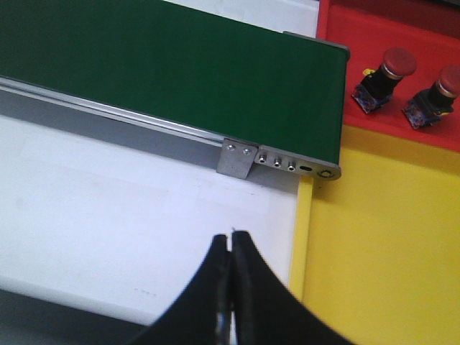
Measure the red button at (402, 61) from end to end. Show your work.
Physical span ≈ 3.5 cm
Endpoints: (383, 61), (415, 61)
Apparent span = 415 - 383 = 32 px
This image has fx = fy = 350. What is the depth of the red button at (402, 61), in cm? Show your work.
Depth = focal length × physical span / apparent span = 350 × 3.5 / 32 = 38.3 cm
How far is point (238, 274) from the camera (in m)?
0.087
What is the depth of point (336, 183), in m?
0.394
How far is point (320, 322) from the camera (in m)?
0.067
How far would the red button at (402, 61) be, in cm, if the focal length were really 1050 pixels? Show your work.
Depth = focal length × physical span / apparent span = 1050 × 3.5 / 32 = 114.8 cm
